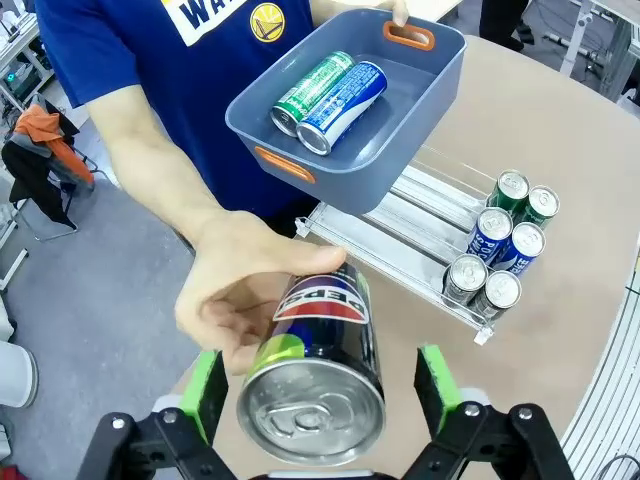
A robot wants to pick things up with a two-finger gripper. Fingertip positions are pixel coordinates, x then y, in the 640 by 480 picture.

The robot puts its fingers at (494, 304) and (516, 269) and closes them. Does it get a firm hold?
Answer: No

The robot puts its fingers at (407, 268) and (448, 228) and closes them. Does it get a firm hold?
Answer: No

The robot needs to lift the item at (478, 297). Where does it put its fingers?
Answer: [[434, 275], [490, 267]]

